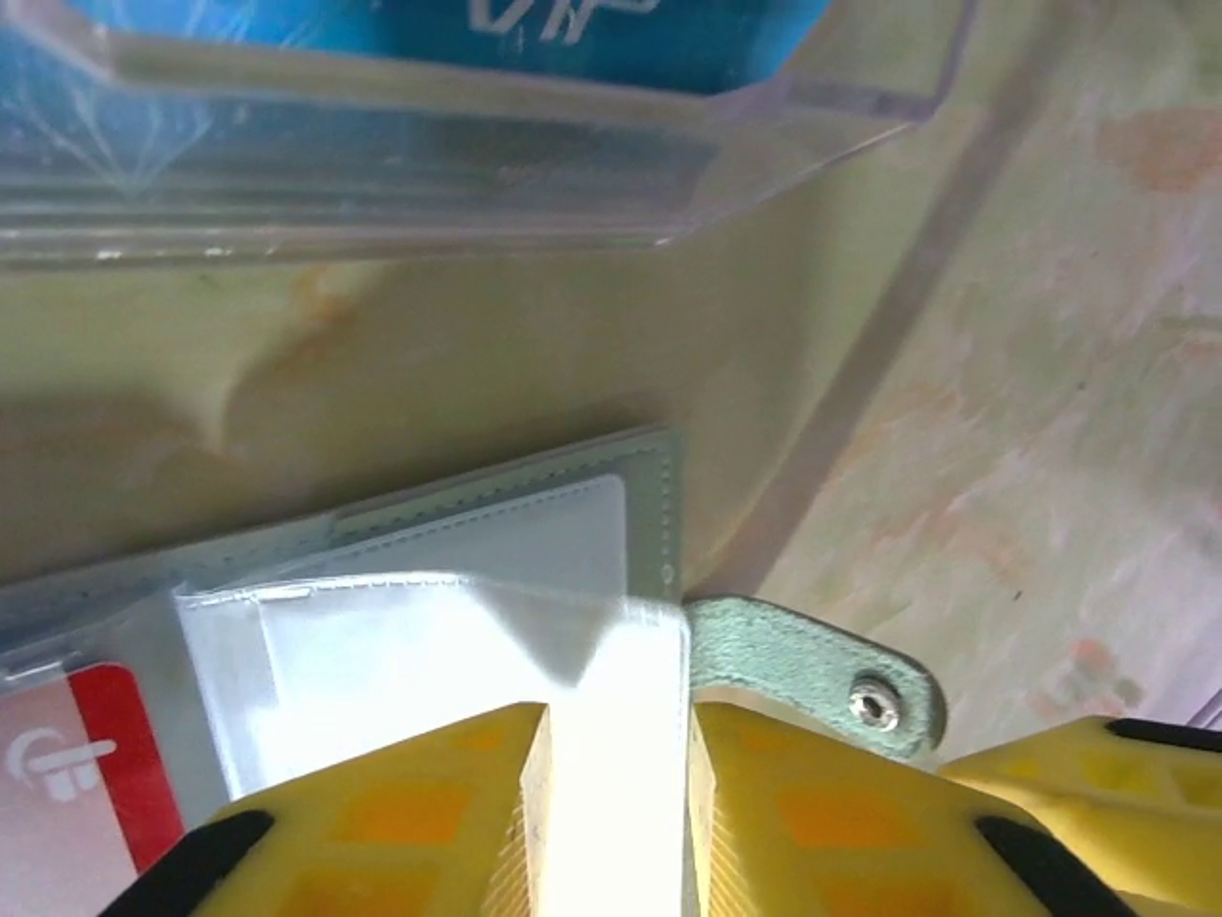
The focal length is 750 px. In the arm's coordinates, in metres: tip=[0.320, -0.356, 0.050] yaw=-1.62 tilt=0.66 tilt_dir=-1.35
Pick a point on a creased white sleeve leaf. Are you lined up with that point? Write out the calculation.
Creased white sleeve leaf: at (478, 631)
Spot straight below the gripper: (508, 596)
Offset right in the picture ≈ -0.006 m
Offset up in the picture ≈ -0.005 m
Picture right, in the arm's axes = (cos(yaw), sin(yaw)) = (cos(-1.62), sin(-1.62)) = (-0.049, -0.999)
Picture up, in the arm's axes = (-sin(yaw), cos(yaw)) = (0.999, -0.049)
Move = offset right × picture right + offset up × picture up = -0.006 × (-0.049, -0.999) + (-0.005) × (0.999, -0.049) = (-0.005, 0.006) m
New position = tip + move = (0.320, -0.356) + (-0.005, 0.006) = (0.315, -0.350) m
Distance to move = √((-0.005)² + 0.006²) = 0.008 m
Lined up (within 0.02 m)? 0.008 < 0.02, so yes
